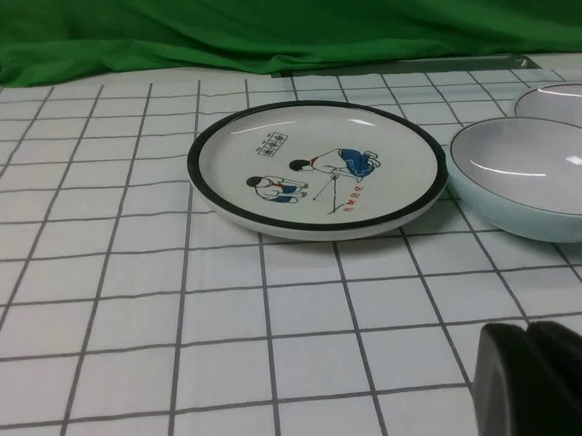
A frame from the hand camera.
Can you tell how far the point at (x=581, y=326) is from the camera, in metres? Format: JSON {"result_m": 0.300}
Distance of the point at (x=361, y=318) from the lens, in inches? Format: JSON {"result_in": 12.0}
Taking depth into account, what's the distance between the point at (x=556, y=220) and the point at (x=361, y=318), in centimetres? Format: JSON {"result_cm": 13.1}
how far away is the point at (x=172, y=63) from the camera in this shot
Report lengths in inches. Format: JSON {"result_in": 23.6}
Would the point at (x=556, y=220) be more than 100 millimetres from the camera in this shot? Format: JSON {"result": true}
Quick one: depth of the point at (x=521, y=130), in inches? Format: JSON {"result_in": 17.1}
